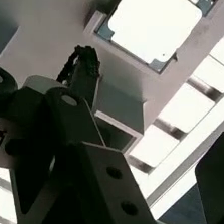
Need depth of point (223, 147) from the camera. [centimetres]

14.8 cm.

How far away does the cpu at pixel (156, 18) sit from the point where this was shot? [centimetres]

22.7 cm or so.

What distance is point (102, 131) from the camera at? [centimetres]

It's 27.8 cm away.

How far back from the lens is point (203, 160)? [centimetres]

Approximately 15.5 cm.

